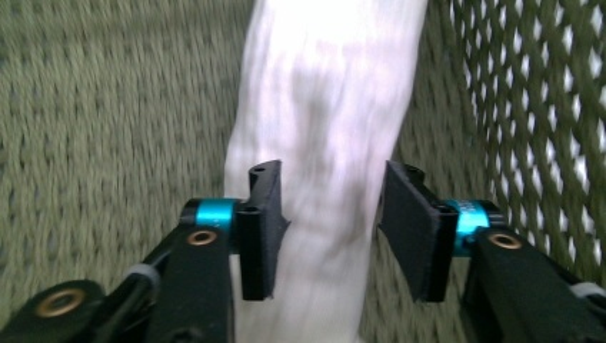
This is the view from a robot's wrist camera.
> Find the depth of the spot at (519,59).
The depth is 13.0 centimeters.
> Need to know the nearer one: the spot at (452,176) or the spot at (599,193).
The spot at (599,193), I think.
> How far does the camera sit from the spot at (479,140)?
16.3 centimeters, roughly.
